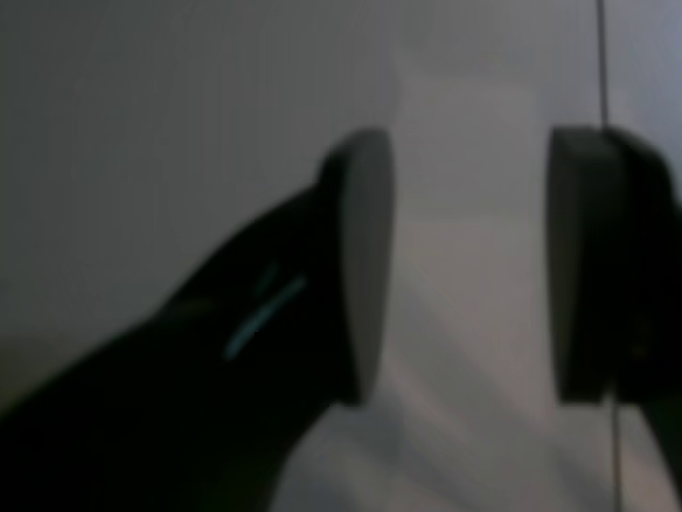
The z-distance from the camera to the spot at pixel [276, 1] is 6.3 inches.
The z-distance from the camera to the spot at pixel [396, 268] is 6.2 inches.
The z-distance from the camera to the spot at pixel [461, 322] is 6.2 inches.
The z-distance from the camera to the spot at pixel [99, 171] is 6.1 inches.
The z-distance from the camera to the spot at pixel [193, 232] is 6.1 inches.
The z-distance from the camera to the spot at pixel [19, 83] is 6.1 inches.
